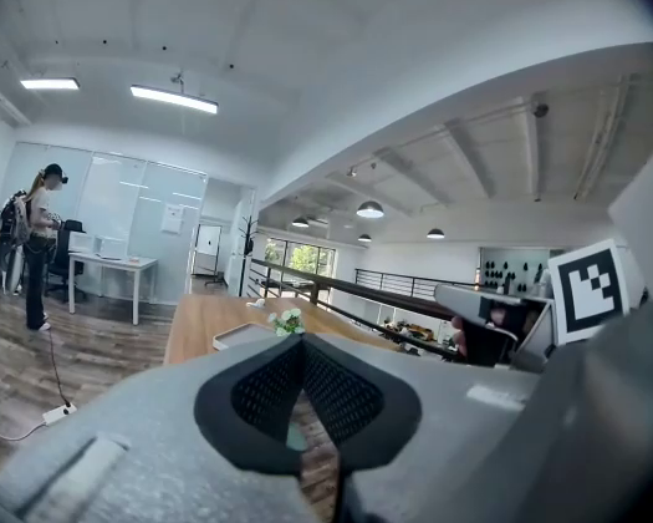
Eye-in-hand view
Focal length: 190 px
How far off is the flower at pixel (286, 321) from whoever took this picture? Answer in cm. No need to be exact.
66

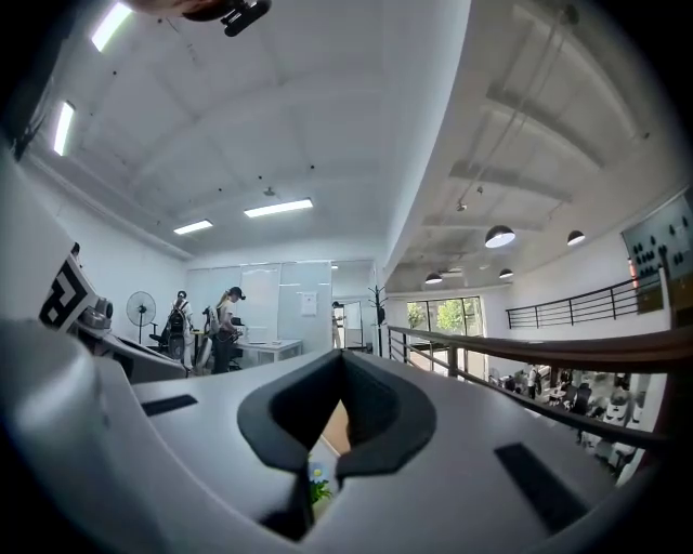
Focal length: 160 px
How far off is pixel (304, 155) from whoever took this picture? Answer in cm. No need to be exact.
250

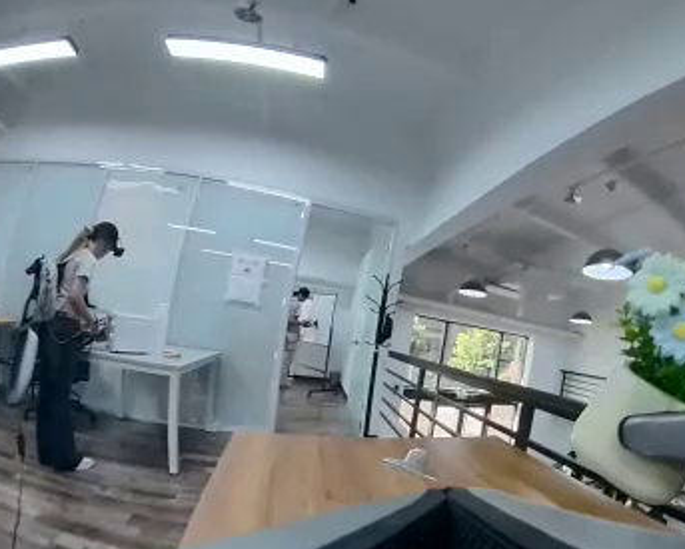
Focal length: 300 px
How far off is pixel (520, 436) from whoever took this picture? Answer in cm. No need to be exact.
103

